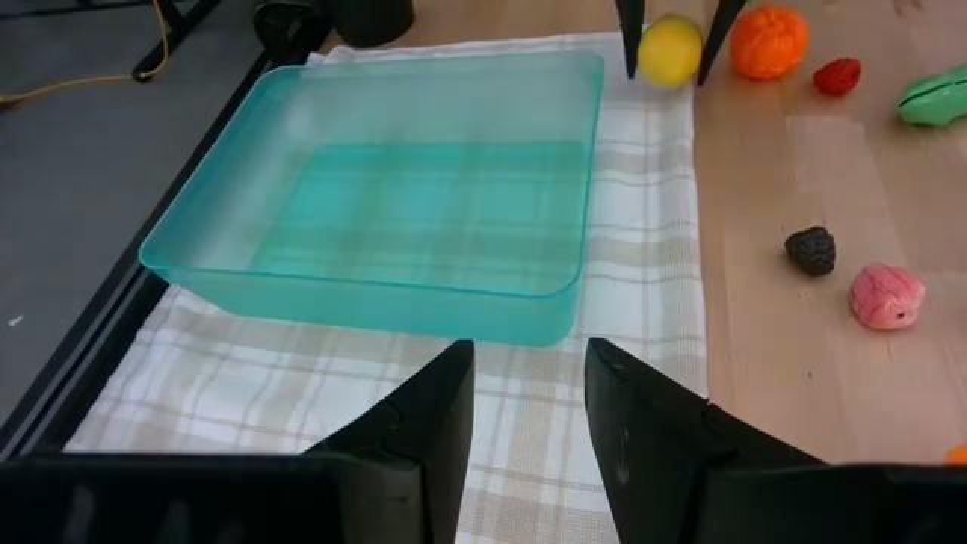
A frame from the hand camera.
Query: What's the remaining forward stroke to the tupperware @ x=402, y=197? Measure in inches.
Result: 10.3
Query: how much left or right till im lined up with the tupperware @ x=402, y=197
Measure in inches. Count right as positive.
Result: -2.9
